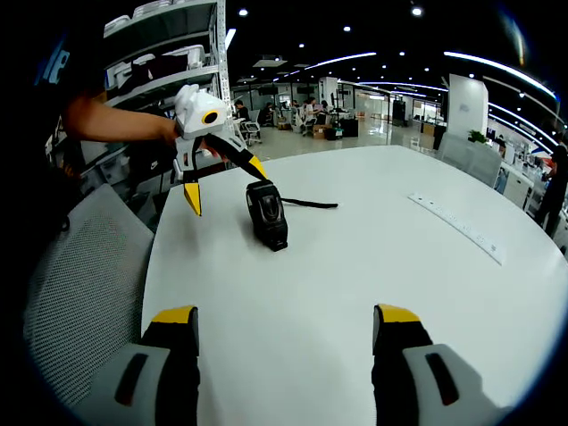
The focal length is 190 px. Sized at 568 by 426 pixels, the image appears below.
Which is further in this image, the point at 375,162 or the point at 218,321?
the point at 375,162

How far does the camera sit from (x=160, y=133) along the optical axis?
10.19 inches

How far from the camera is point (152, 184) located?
0.908 meters

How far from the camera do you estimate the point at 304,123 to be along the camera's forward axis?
458.1 cm

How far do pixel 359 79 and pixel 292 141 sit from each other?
3.565 m

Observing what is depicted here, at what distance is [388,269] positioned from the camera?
0.749 ft

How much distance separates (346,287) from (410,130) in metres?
6.168

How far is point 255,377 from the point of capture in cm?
12.9

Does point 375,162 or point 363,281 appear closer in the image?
point 363,281

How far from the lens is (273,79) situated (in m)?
4.907

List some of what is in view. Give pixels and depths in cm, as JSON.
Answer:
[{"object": "tape measure", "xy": [267, 215], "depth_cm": 27.1}]

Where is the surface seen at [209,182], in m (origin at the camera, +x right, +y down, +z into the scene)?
(-0.231, -0.095, 0.549)

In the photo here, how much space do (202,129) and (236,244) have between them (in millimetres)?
193

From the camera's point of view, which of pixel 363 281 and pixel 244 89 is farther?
pixel 244 89

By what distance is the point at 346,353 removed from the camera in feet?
0.473

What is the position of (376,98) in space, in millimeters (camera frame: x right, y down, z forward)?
(2865, -3616, 4604)

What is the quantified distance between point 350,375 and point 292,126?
18.062ft

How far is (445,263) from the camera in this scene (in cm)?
21.2
